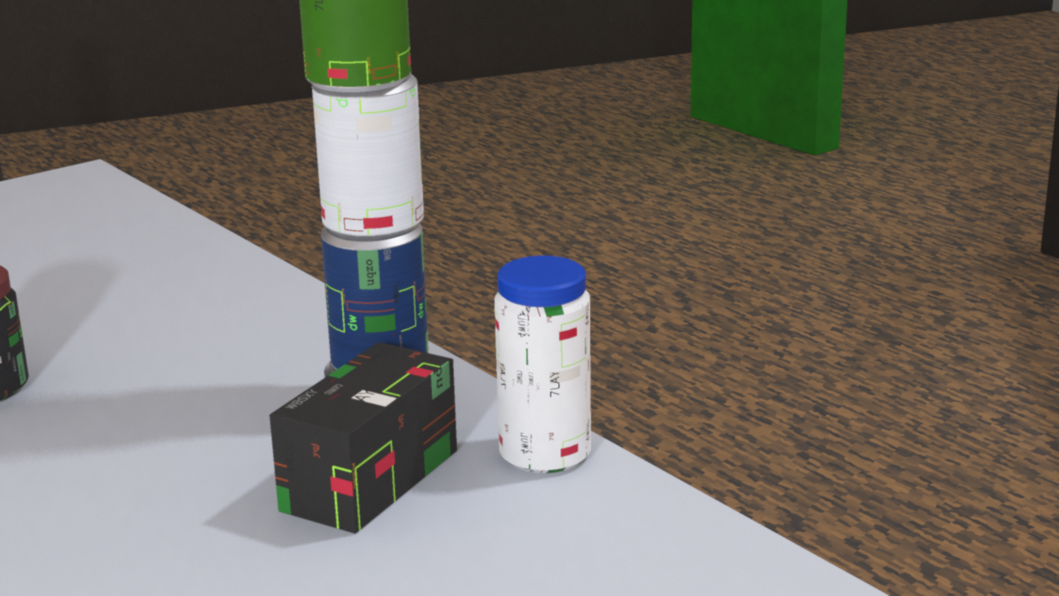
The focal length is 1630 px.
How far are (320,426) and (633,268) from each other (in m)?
2.453

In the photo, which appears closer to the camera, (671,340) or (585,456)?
(585,456)

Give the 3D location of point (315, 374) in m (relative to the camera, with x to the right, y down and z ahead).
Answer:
(-0.171, 0.061, 1.299)

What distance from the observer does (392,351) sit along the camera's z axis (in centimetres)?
115.7

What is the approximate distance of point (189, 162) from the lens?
4207 mm

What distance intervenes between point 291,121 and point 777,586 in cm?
367.2

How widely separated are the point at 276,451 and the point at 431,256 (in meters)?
2.488

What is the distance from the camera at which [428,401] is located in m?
1.125

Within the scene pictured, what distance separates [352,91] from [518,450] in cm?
27.3

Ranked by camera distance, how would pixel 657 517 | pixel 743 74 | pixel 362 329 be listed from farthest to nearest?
pixel 743 74, pixel 362 329, pixel 657 517

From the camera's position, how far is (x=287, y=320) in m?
1.398

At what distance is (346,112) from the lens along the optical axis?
1126mm

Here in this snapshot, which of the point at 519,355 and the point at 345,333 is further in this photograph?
the point at 345,333

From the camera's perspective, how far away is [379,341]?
1188 millimetres

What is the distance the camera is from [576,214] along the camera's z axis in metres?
3.789

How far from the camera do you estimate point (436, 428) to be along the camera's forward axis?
1141 mm

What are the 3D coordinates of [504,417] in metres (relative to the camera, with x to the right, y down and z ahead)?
(-0.017, 0.083, 1.135)

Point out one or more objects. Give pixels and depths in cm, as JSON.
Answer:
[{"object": "can", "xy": [369, 160], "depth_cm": 113.8}]
